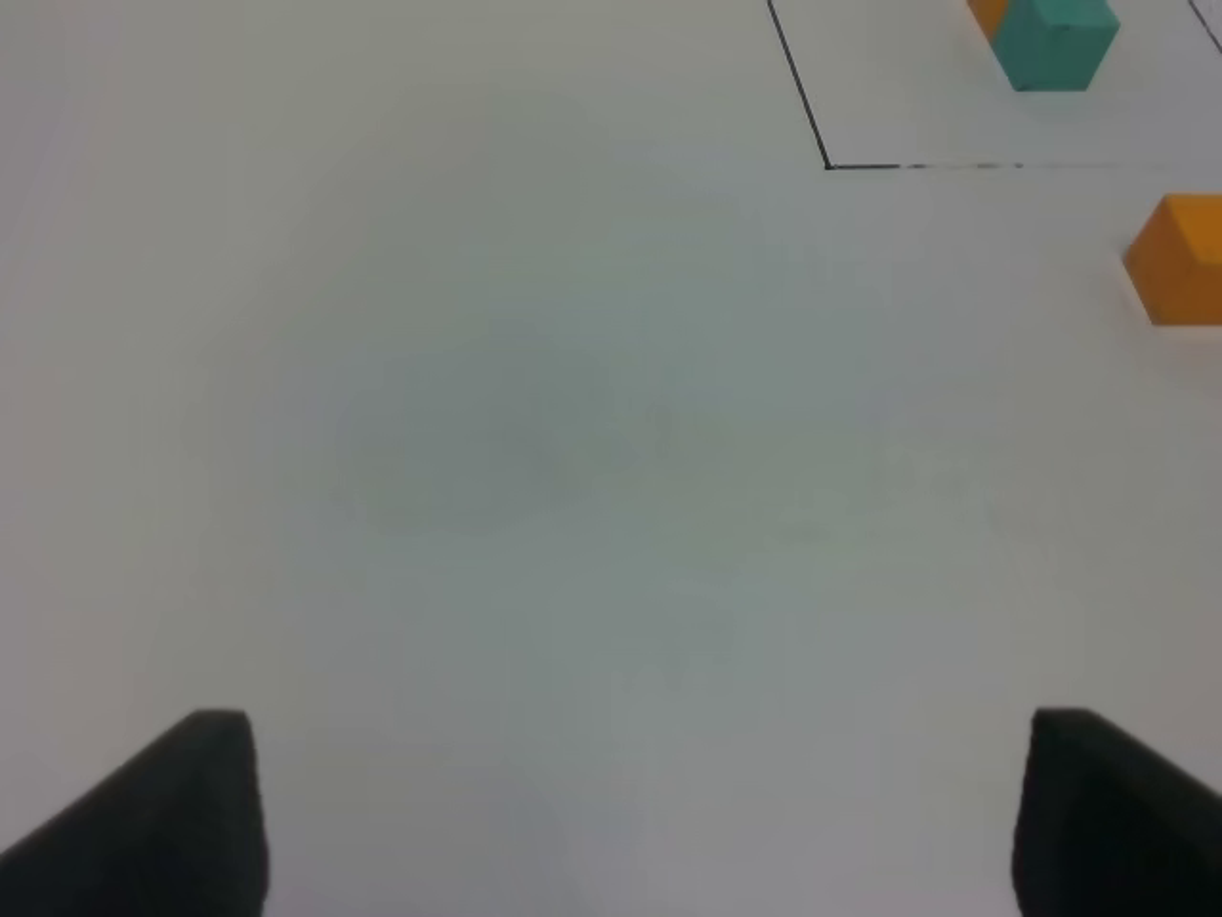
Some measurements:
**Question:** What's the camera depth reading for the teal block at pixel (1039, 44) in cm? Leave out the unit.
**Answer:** 55.2

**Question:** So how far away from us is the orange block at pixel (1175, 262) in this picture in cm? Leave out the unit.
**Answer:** 48.0

